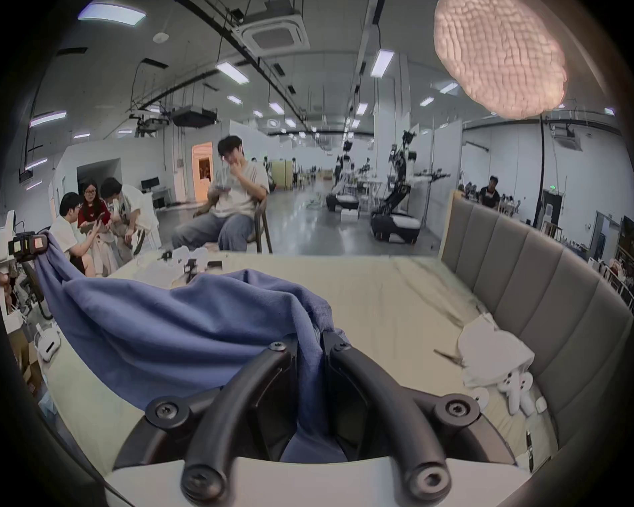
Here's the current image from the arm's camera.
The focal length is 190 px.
Give me the range from the camera to pixel <472, 250>. (in m) Number only.
=> 0.65
what depth is pixel <193, 157> at
(in m) Number only.
=> 5.71
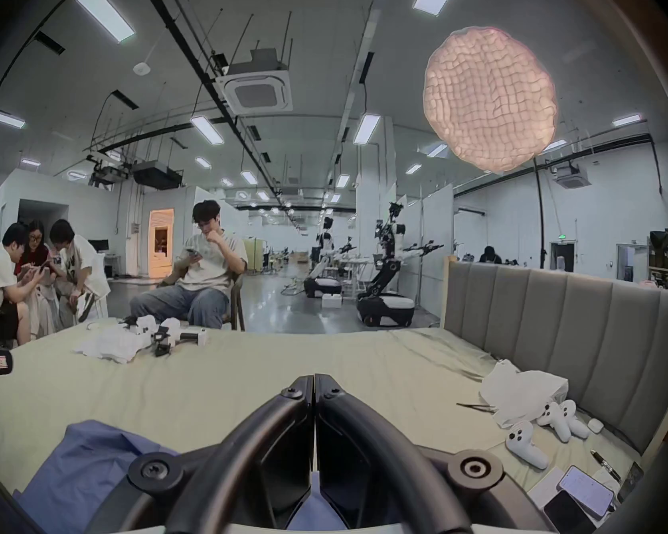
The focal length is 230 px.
Give me the range from the camera to pixel <225, 377>. (in m) Number only.
=> 0.56
what depth is pixel <301, 247> at
(in m) Number only.
=> 7.24
